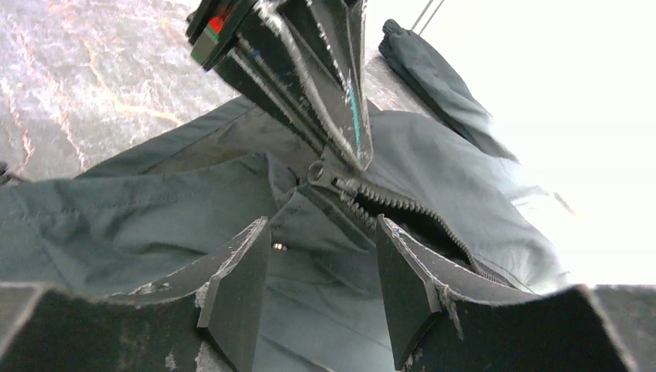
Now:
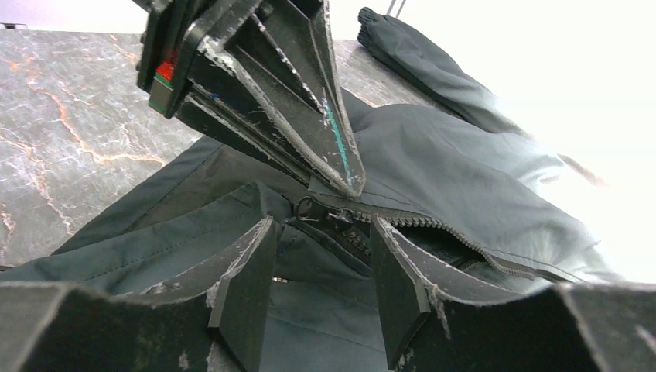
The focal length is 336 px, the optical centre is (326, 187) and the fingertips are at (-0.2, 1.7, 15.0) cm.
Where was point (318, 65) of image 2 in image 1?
[348, 49]
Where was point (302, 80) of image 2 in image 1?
[334, 57]
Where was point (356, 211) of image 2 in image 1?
[360, 185]
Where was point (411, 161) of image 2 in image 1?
[414, 156]
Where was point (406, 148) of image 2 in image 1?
[412, 143]
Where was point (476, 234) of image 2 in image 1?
[462, 236]
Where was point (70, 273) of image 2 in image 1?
[83, 199]
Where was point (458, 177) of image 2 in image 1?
[454, 181]
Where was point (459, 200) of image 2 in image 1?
[451, 202]
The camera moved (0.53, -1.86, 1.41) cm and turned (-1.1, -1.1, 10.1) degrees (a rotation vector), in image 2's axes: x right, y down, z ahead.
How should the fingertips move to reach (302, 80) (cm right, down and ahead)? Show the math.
In image 1: (334, 57)
Lens distortion: small
With the camera's turn undone = (334, 57) rotated by (1.1, 1.1, -10.1) degrees = (317, 50)
Shift in y = 50 - 80 = -30 px
Pixels from centre = 50 - 187 = -137 px
Depth = (focal length × move down - pixels from centre × move ahead) / shift = (336 × (-1.86) - (-137) × 1.41) / (-30) = (-624.96 - (-193.17)) / (-30) = -431.79 / (-30) = 14.4 cm
Right of the camera = (x - centre x) × depth / focal length = (302 - 326) × 14.4 / 336 = -1.0 cm
Down from the camera = (y - centre y) × depth / focal length = (80 - 187) × 14.4 / 336 = -4.6 cm
Offset = (right, down, depth) - fingertips = (-1.0, -4.6, 14.4) - (-0.2, 1.7, 15.0) = (-0.8, -6.3, -0.6) cm
Between the fingers? no
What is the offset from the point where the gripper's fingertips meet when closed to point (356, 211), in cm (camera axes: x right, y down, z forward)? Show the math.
In image 1: (360, 185)
Lens distortion: small
With the camera's turn undone = (360, 185) rotated by (1.1, 1.1, -10.1) degrees = (365, 172)
Shift in y = 172 - 211 = -39 px
Pixels from centre = 172 - 187 = -15 px
Depth = (focal length × move down - pixels from centre × move ahead) / shift = (336 × (-1.86) - (-15) × 1.41) / (-39) = (-624.96 - (-21.15)) / (-39) = -603.81 / (-39) = 15.5 cm
Right of the camera = (x - centre x) × depth / focal length = (356 - 326) × 15.5 / 336 = 1.4 cm
Down from the camera = (y - centre y) × depth / focal length = (211 - 187) × 15.5 / 336 = 1.1 cm
Offset = (right, down, depth) - fingertips = (1.4, 1.1, 15.5) - (-0.2, 1.7, 15.0) = (1.6, -0.6, 0.5) cm
Between the fingers? maybe
